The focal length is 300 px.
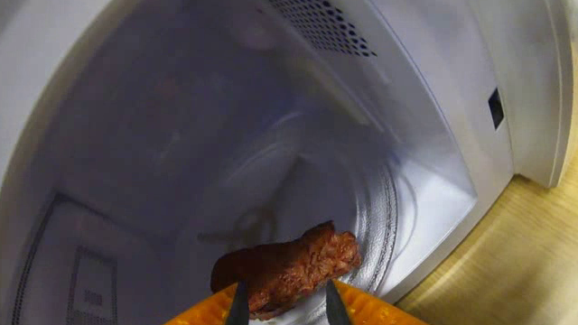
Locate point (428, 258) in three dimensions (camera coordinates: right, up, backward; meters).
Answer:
(0.089, -0.069, -0.157)

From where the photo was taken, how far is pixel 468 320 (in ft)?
0.458

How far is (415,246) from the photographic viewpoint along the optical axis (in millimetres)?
163

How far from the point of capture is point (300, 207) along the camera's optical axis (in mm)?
252

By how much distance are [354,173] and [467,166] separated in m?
0.114

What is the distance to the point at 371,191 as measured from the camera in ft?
0.683

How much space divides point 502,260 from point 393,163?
12.1 cm

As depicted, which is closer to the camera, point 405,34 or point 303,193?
point 405,34

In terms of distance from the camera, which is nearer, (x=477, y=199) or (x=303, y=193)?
(x=477, y=199)

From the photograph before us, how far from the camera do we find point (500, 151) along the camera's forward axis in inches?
5.09

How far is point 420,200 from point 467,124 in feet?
0.280

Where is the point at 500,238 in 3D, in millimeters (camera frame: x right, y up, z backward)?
(152, -62, -156)

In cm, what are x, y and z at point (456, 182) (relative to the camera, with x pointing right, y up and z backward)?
(10.3, -1.4, -15.3)

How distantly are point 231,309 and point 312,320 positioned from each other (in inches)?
3.77

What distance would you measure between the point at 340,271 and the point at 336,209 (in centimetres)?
6.0

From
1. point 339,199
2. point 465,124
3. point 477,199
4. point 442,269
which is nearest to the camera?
point 465,124

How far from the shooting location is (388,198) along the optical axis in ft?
0.638

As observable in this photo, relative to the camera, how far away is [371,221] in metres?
0.194

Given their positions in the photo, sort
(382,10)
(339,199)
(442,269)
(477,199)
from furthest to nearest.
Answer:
(339,199) > (442,269) > (477,199) > (382,10)

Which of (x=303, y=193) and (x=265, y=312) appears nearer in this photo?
(x=265, y=312)

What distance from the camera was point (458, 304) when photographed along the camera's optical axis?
0.501 ft

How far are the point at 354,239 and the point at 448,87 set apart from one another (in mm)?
135

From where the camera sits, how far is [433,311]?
0.162 m
